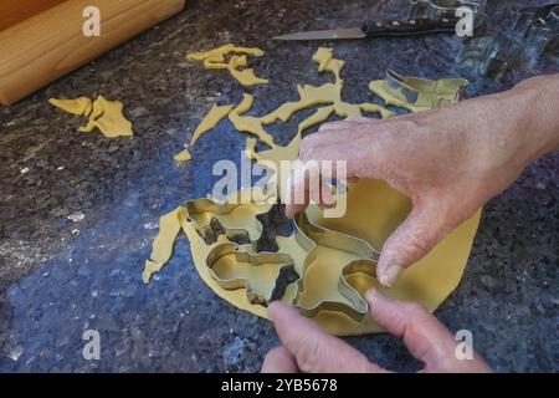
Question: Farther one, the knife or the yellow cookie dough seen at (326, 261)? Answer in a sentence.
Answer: Looking at the knife and the yellow cookie dough seen at (326, 261), the one further back is the knife.

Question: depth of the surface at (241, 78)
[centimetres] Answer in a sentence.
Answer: The range from the camera to the surface at (241, 78) is 75.3 centimeters.

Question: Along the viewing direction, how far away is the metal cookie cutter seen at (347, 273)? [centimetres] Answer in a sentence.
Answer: The estimated depth of the metal cookie cutter seen at (347, 273) from the camera is 60.5 centimeters.

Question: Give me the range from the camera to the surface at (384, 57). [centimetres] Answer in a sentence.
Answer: The camera sees the surface at (384, 57) at a depth of 78.5 centimeters.

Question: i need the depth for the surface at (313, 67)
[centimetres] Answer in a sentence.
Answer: Relative to the camera, the surface at (313, 67) sits at a depth of 77.3 centimeters.

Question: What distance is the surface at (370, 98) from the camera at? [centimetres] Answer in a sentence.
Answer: The surface at (370, 98) appears at a camera distance of 74.2 centimeters.

